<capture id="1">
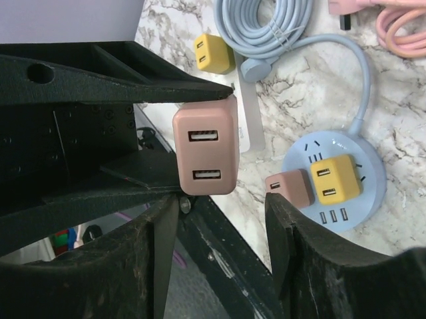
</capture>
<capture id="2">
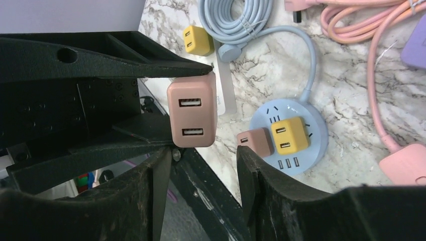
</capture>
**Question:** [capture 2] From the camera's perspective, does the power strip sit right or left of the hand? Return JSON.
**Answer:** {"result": "right"}

